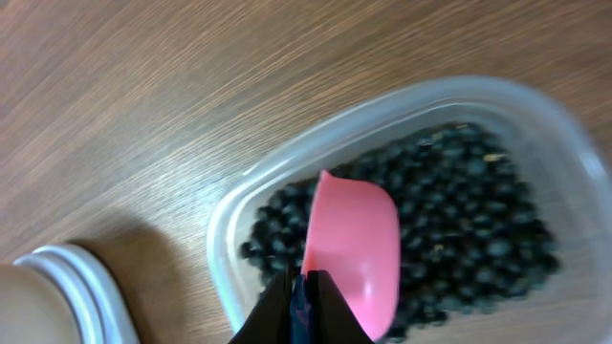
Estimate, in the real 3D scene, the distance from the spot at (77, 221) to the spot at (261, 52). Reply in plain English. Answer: Around 253 millimetres, point to point.
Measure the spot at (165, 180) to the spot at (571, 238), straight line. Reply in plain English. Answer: 272 millimetres
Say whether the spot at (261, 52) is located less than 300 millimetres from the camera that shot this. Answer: yes
